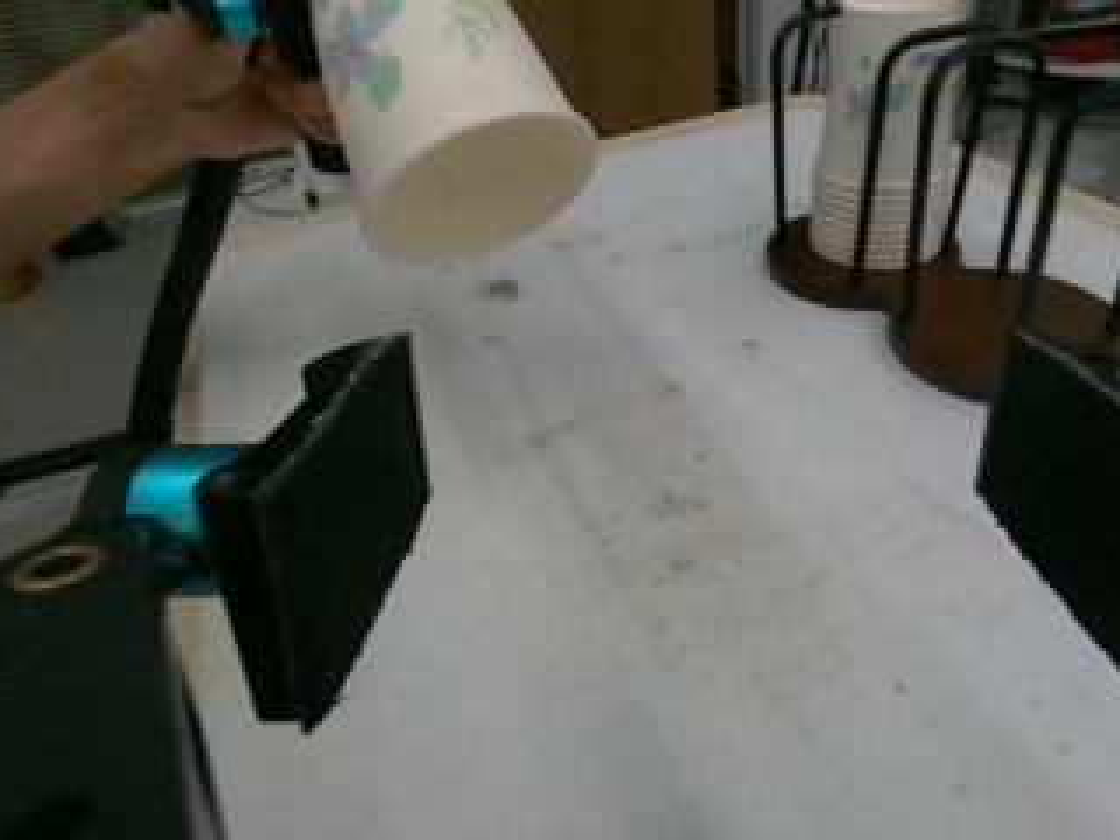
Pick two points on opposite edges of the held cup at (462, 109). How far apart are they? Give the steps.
True span: about 5.7 cm
Opposite edges: (343, 142), (556, 85)
Span in the image = sqrt((556 - 343)^2 + (142 - 85)^2) = 220 px
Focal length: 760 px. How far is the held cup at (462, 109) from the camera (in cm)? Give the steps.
Depth = focal length * true span / span in the image = 760 * 5.7 / 220 = 19.7 cm
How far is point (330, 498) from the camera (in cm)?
7.7
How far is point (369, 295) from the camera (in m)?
0.453
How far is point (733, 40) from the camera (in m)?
2.029
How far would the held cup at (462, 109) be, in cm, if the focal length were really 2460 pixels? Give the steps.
Depth = focal length * true span / span in the image = 2460 * 5.7 / 220 = 63.7 cm
